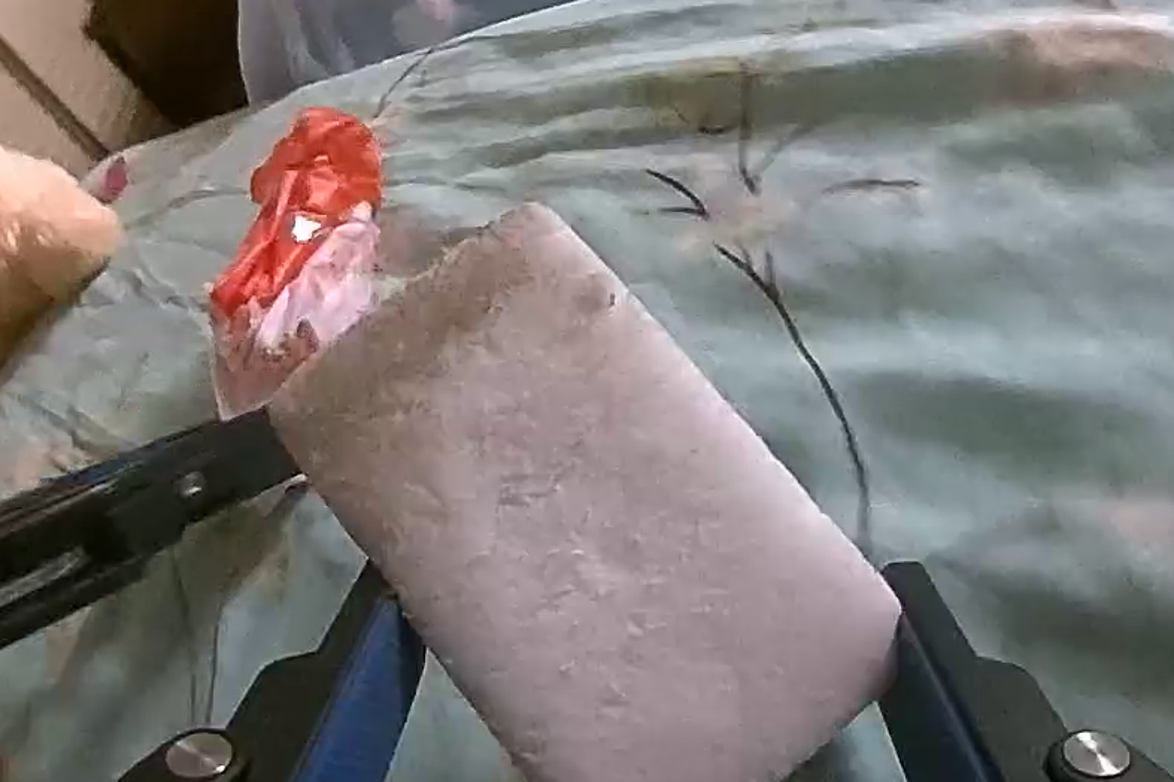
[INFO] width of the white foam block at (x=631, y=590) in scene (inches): 1.9
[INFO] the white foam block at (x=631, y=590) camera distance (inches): 4.2
